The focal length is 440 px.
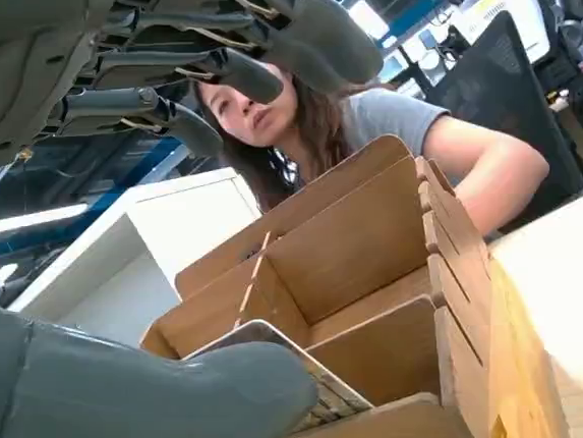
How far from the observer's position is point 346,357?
0.471 ft

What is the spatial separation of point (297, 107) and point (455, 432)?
23.18 inches

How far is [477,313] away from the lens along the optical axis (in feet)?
0.477

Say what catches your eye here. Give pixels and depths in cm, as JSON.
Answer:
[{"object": "thin flat card", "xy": [334, 397], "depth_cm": 11.0}]

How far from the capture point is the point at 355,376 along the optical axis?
144mm

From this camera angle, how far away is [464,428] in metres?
0.095

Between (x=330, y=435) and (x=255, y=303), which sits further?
(x=255, y=303)

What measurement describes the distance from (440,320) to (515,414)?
0.035m

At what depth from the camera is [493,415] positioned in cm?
10.9

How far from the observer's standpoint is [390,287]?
0.238m

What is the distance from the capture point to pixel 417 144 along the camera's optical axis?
628 mm

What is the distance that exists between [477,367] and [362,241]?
12.5cm

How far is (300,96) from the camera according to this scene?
2.109ft

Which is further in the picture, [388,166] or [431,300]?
[388,166]

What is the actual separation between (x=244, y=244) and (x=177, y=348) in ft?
0.259

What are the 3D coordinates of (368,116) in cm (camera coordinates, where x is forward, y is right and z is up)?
(65.8, 11.1, 14.9)

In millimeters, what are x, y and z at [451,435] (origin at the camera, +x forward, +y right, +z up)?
(98, 35, -48)

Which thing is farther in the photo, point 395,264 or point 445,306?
point 395,264
